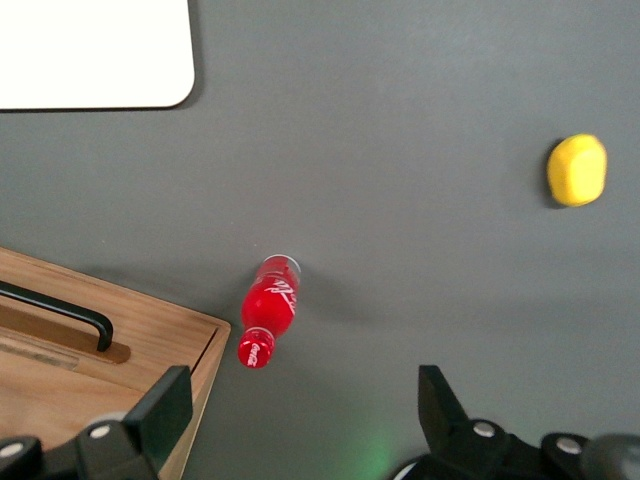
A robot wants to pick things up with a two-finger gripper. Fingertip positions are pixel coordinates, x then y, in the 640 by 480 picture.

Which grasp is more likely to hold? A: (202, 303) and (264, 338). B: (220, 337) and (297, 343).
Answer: B

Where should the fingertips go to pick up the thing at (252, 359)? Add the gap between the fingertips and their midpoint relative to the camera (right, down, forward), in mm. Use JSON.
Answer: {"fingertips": [[230, 330], [286, 343]], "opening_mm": 50, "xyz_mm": [-57, 84, 335]}

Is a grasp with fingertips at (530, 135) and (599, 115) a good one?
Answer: No

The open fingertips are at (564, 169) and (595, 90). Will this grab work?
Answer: No

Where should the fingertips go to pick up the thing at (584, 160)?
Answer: [[558, 207], [592, 134]]

